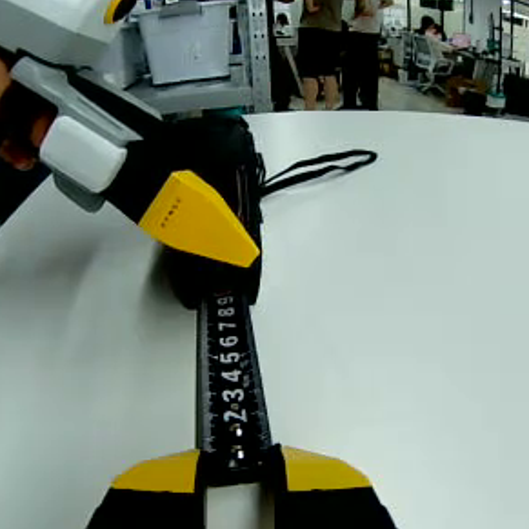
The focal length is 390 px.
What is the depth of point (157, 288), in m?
0.21
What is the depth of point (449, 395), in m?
0.14
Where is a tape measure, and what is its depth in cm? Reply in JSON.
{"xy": [231, 402], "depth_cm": 13.3}
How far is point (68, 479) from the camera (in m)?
0.12
